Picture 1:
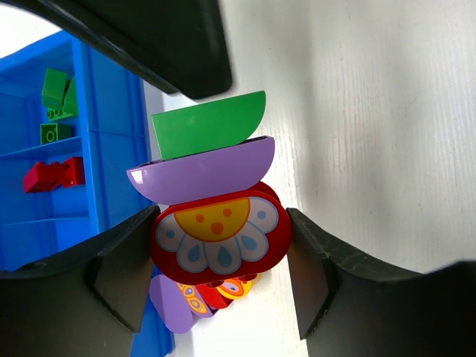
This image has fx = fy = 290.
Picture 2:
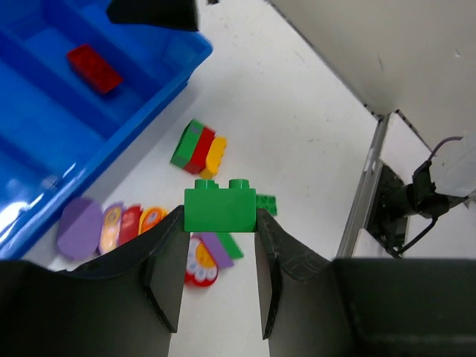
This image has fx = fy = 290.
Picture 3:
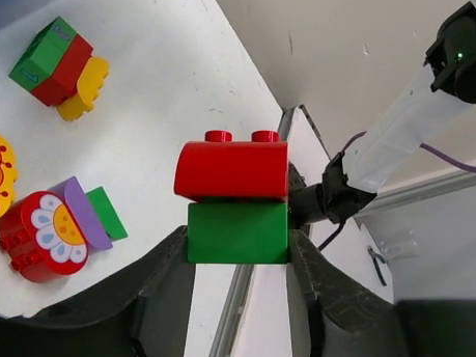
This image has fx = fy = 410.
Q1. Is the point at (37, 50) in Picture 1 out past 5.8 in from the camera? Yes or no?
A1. yes

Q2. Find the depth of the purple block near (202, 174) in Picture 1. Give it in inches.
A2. 4.8 in

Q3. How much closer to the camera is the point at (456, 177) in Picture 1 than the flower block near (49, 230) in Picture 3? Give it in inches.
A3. 2.7 in

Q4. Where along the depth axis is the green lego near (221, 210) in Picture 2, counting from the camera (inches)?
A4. 5.1 in

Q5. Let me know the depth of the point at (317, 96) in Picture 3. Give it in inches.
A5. 35.3 in

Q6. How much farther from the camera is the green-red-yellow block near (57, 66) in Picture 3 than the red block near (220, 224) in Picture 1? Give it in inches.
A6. 8.5 in

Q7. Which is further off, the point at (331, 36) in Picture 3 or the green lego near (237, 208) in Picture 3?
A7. the point at (331, 36) in Picture 3

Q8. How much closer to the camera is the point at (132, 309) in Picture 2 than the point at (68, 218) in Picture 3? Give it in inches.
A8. 9.3 in

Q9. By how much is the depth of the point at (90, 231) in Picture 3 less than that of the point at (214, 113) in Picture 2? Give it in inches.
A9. 6.2 in

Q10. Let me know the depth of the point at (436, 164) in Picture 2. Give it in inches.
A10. 19.5 in

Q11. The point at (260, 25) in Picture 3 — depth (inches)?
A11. 32.8 in

